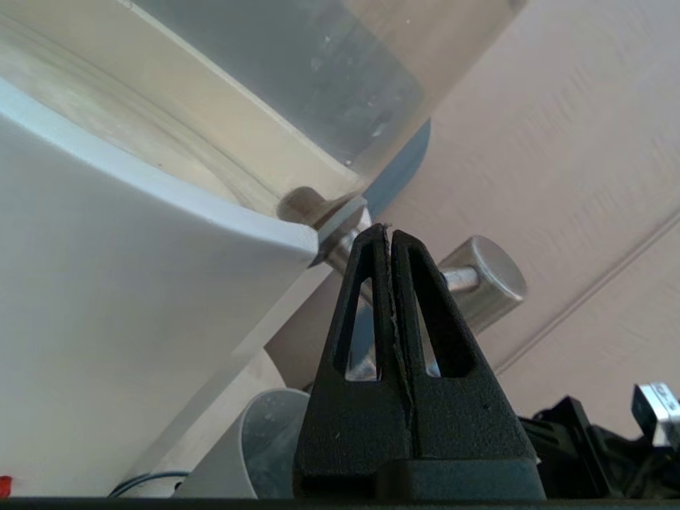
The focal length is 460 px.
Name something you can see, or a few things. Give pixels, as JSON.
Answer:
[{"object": "cup", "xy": [256, 447]}, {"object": "tap", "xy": [483, 282]}]

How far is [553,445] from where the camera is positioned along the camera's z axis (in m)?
0.340

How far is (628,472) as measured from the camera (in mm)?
332

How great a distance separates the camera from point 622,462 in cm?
33.4

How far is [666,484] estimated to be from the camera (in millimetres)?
329
